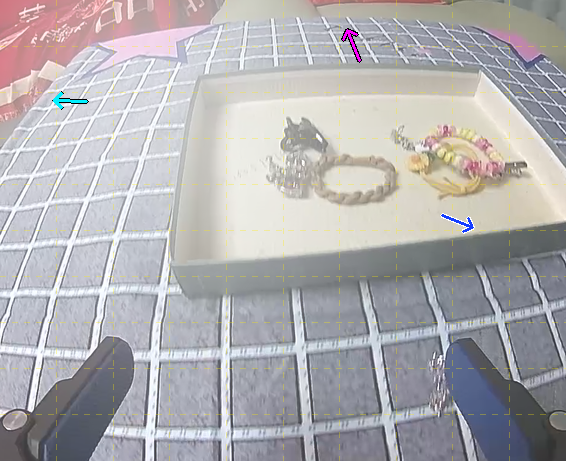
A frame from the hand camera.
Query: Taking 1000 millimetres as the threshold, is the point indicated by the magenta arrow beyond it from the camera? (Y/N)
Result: N
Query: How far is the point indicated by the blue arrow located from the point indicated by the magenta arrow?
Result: ~372 millimetres
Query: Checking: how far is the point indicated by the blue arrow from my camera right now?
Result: ~233 millimetres
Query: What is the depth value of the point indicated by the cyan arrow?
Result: ~386 millimetres
